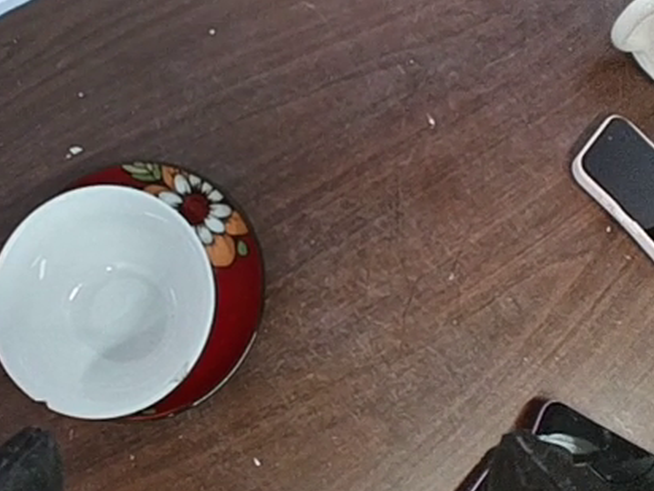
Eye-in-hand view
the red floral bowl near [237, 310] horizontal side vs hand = left
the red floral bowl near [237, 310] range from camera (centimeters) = 28.7
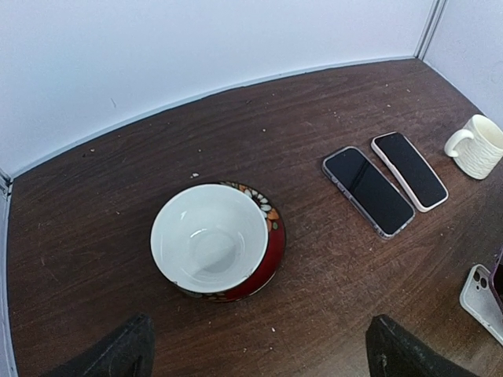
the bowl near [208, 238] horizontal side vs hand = left
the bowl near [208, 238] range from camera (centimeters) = 29.7
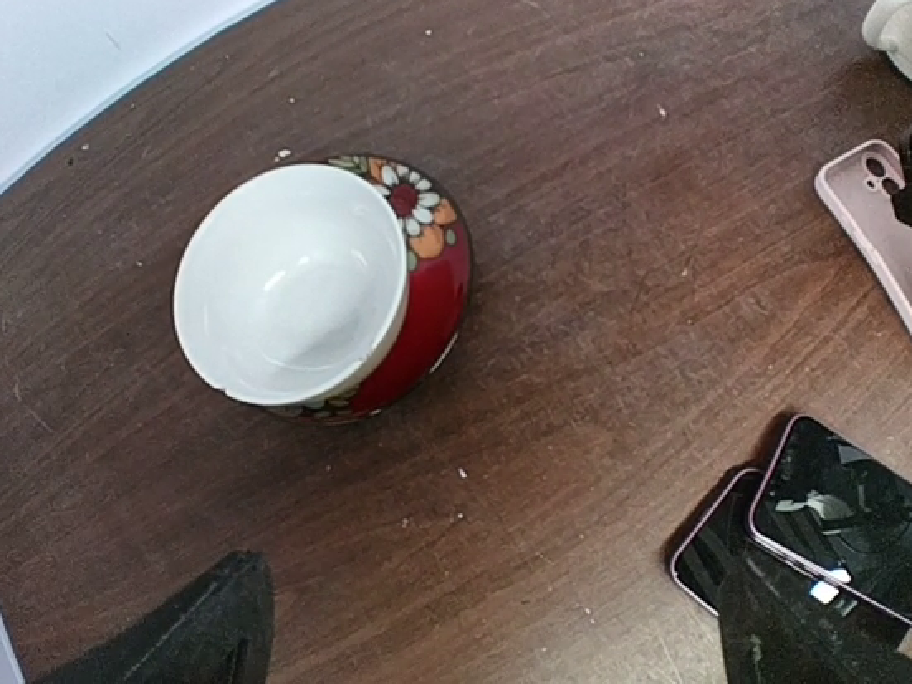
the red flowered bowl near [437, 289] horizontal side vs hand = left
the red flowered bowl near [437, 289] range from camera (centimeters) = 28.6
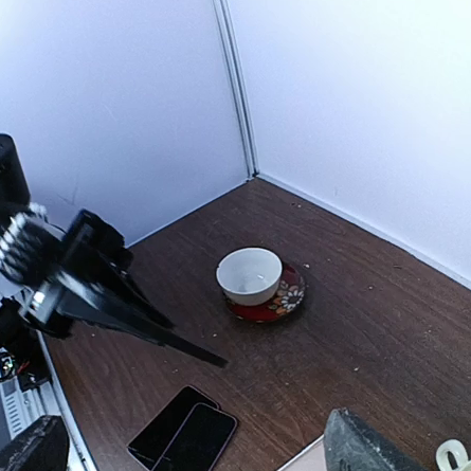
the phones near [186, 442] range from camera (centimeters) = 47.0
